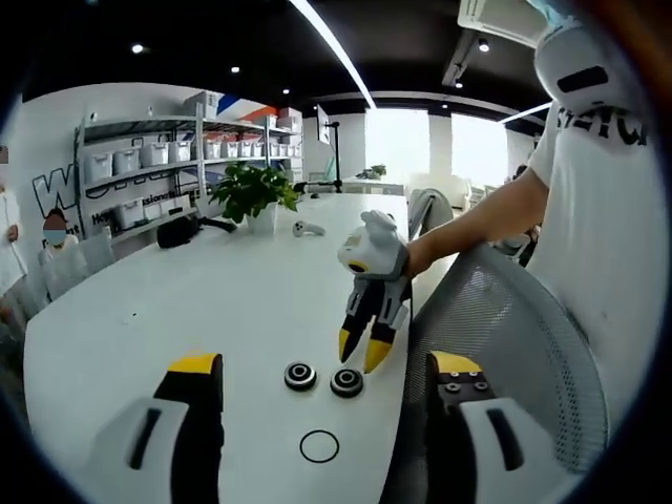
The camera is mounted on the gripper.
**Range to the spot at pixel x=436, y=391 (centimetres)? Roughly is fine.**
approximately 7 centimetres

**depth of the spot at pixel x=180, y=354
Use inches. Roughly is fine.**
approximately 11 inches

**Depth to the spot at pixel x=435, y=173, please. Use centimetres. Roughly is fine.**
approximately 492 centimetres

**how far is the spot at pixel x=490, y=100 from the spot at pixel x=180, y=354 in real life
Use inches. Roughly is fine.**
approximately 236 inches

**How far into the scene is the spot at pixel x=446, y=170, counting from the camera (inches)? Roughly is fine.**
approximately 189 inches

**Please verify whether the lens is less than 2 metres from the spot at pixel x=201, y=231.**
yep

